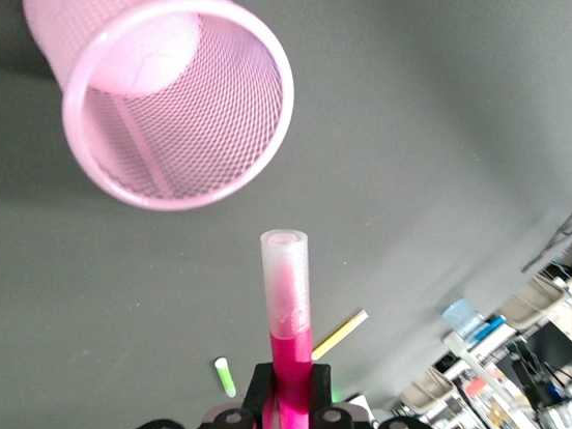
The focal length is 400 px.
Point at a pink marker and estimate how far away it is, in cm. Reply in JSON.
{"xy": [282, 246], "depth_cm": 13.2}
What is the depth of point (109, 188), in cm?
15.8
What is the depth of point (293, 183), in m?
0.37
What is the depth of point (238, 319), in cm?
49.8
